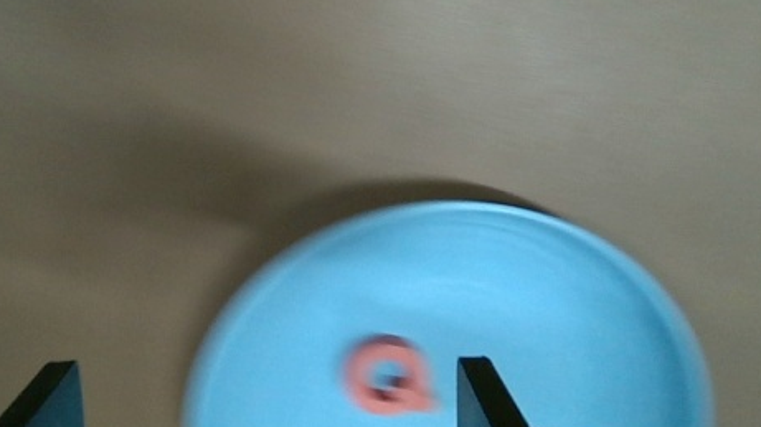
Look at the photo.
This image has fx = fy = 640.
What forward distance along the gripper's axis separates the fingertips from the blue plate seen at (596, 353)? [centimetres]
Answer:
8.7
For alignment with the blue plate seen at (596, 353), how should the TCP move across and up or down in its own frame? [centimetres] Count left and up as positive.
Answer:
-12.6, -3.9
